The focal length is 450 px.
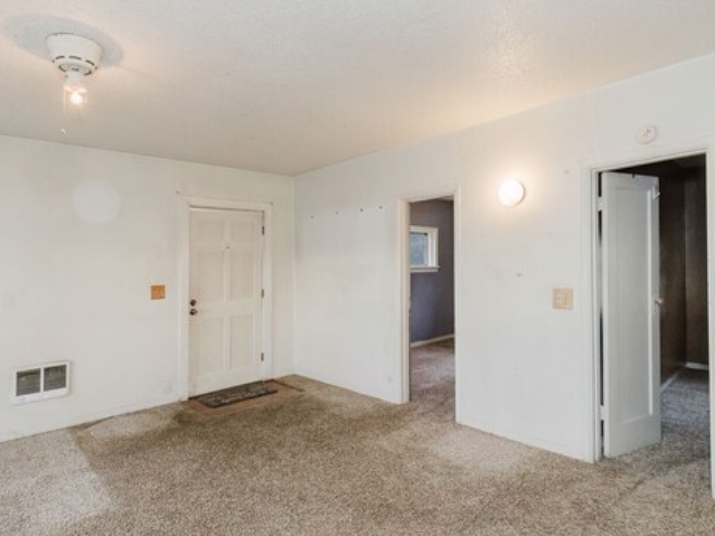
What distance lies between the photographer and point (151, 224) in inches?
167

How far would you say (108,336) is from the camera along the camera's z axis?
3994 millimetres

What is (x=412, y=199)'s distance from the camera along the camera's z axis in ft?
13.5

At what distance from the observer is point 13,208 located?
3.54 metres

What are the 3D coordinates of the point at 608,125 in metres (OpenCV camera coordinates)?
(1.57, -0.89, 2.81)

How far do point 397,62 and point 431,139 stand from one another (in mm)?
1519

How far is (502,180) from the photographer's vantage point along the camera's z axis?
336 centimetres

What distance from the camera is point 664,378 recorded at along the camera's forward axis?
4.99 metres

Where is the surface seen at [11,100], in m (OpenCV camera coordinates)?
(-2.17, -1.05, 2.81)

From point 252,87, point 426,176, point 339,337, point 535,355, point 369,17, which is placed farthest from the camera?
point 339,337

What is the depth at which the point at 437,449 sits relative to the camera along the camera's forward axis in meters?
3.17

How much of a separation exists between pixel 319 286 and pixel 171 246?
1.59 meters

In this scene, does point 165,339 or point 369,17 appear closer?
point 369,17

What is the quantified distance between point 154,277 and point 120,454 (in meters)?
1.67

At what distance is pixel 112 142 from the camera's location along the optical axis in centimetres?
377

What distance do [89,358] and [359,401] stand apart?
2.45 metres

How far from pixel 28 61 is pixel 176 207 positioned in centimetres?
215

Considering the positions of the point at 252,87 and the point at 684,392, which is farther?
the point at 684,392

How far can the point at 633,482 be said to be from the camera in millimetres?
2658

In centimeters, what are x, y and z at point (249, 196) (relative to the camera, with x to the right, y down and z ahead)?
(-120, -79, 496)

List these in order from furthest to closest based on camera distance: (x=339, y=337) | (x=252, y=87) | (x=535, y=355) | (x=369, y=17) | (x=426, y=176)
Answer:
(x=339, y=337)
(x=426, y=176)
(x=535, y=355)
(x=252, y=87)
(x=369, y=17)

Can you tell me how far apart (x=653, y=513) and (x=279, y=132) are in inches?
136

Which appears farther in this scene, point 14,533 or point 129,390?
point 129,390
